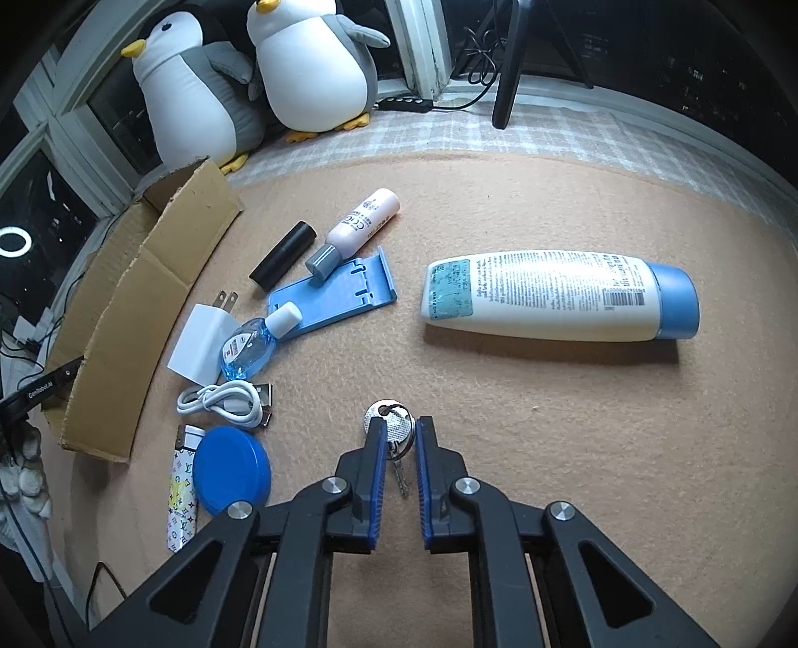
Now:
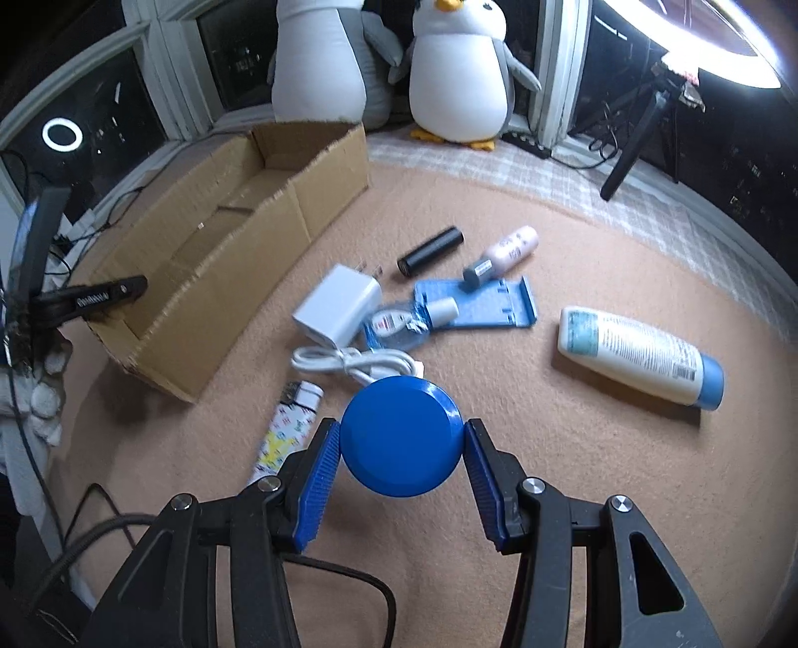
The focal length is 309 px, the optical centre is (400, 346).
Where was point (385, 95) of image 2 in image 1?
[252, 113]
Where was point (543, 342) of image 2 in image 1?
[412, 316]
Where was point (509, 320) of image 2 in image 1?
[364, 303]
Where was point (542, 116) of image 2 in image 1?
[414, 70]
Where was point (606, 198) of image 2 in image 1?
[500, 126]
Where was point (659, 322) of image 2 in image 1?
[587, 241]
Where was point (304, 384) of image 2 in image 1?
[187, 427]
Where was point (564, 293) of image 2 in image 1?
[440, 247]
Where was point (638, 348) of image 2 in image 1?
[537, 285]
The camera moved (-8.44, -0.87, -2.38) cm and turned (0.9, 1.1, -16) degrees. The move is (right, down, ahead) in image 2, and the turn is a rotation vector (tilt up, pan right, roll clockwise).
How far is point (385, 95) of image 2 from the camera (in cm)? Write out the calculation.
In image 1: (252, 113)
Lens distortion: too large to triangulate
Estimated depth ≈ 29.7 cm
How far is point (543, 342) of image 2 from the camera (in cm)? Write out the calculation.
In image 1: (412, 316)
Lens distortion: too large to triangulate
Estimated depth ≈ 18.2 cm
